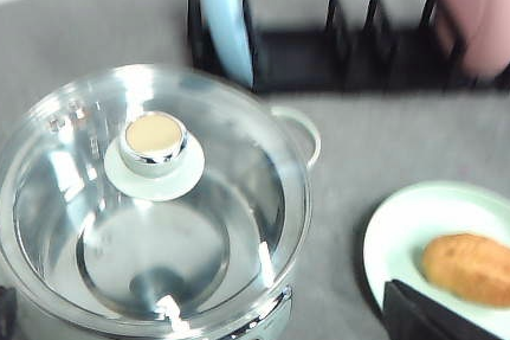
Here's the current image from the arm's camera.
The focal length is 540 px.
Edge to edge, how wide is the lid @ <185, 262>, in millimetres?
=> Around 238 millimetres across.
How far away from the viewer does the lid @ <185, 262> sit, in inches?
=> That's 19.3 inches.
